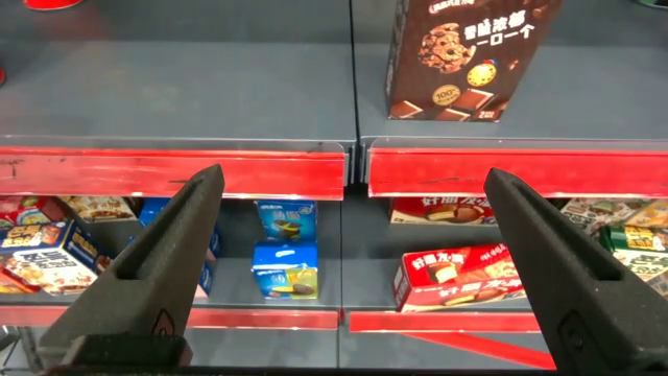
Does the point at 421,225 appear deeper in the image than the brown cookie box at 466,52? yes
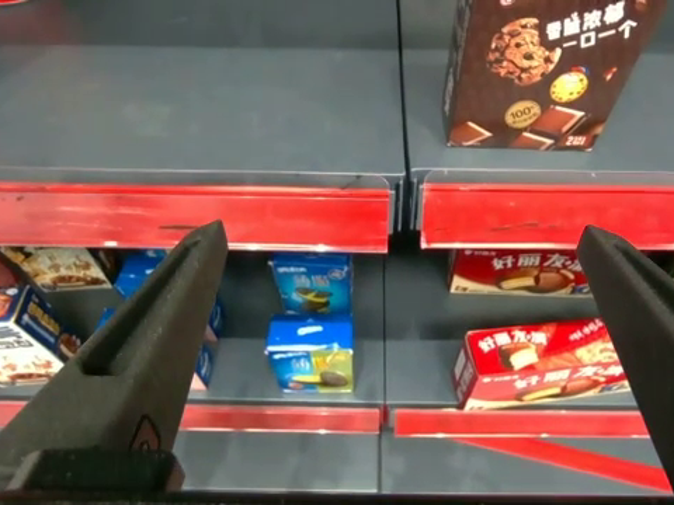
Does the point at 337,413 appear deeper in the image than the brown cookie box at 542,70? yes
